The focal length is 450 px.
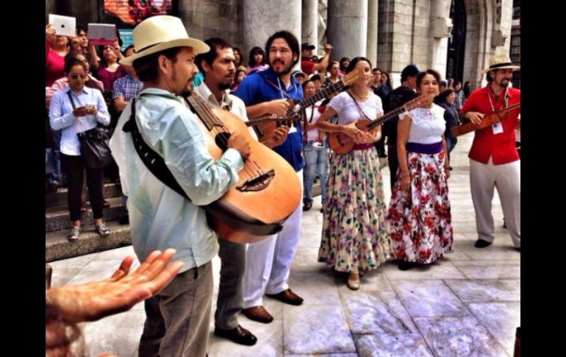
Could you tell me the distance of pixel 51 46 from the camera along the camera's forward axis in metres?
5.18

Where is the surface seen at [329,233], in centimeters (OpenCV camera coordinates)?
(42, 50, 403)

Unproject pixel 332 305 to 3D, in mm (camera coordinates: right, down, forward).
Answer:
(389, 991, 3510)

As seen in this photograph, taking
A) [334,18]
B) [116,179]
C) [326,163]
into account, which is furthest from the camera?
[334,18]

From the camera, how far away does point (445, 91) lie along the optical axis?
7.69m

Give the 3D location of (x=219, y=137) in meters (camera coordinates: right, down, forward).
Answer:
(-0.31, -0.20, 2.17)

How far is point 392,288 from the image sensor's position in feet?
12.5

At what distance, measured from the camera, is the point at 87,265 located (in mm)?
4383

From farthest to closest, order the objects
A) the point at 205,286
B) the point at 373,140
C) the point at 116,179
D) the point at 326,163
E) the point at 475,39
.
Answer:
the point at 475,39 → the point at 326,163 → the point at 116,179 → the point at 373,140 → the point at 205,286

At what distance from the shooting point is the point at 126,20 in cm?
806

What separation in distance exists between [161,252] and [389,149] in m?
4.90

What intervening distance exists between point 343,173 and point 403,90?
238cm

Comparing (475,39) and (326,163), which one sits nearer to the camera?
(326,163)

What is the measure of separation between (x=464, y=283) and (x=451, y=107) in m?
4.28

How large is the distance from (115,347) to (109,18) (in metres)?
6.62

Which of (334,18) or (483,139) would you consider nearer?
(483,139)

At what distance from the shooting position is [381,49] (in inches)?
573

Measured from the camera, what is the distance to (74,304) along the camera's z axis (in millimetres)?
1034

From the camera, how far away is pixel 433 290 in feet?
12.4

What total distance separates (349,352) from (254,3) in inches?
210

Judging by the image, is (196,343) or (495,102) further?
(495,102)

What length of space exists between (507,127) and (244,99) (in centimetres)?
291

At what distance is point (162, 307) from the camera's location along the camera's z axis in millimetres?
2021
